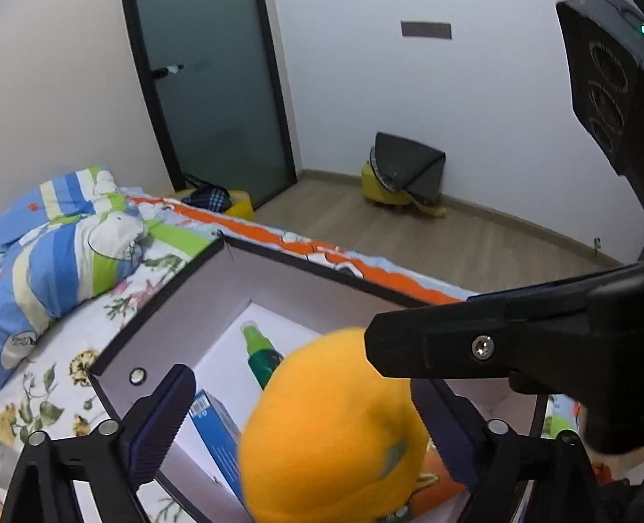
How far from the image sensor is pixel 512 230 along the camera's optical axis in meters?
1.36

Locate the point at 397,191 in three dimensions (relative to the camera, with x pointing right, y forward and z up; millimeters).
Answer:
(374, 1373, 346)

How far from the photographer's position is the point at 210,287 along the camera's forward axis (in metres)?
0.30

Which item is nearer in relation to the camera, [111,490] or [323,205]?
[111,490]

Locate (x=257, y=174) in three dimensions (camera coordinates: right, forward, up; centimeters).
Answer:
(-38.2, 167.2, 53.1)

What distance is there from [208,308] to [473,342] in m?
0.30

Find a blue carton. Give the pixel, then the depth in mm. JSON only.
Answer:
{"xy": [217, 430], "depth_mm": 205}

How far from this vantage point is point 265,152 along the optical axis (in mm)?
1665

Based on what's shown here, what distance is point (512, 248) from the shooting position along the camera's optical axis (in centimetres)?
124.4

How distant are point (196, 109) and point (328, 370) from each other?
4.729 feet

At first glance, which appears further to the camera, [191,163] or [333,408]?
[191,163]

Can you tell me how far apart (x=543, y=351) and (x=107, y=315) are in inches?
21.39

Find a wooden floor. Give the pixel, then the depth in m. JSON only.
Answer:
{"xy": [471, 243], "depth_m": 1.300}

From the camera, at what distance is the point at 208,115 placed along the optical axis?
4.062ft

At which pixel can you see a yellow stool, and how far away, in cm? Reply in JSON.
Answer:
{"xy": [381, 192], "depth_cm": 149.5}

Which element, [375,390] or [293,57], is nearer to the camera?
[375,390]

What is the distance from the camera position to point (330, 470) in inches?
4.07

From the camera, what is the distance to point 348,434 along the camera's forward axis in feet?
0.37

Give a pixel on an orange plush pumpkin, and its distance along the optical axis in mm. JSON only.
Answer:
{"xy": [330, 445], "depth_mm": 108}

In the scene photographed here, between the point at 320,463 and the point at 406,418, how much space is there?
0.174ft

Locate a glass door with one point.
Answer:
[212,83]

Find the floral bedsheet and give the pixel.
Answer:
(47, 402)

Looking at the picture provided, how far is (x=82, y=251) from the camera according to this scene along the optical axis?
392mm
